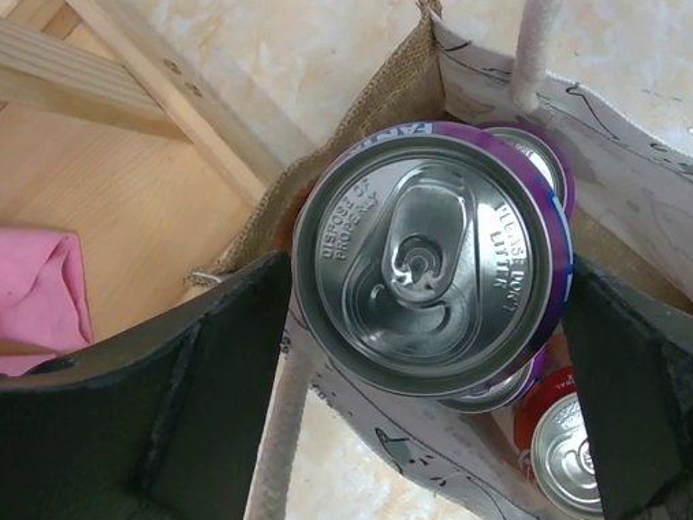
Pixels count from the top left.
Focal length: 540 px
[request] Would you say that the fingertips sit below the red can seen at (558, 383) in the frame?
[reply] no
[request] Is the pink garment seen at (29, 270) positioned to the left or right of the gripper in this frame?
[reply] left
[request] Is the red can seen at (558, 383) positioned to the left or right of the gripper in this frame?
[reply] right
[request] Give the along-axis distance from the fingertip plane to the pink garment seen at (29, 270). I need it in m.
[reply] 0.109 metres
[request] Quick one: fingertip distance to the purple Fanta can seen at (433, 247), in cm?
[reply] 2.6 centimetres
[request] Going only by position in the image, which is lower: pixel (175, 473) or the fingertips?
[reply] pixel (175, 473)
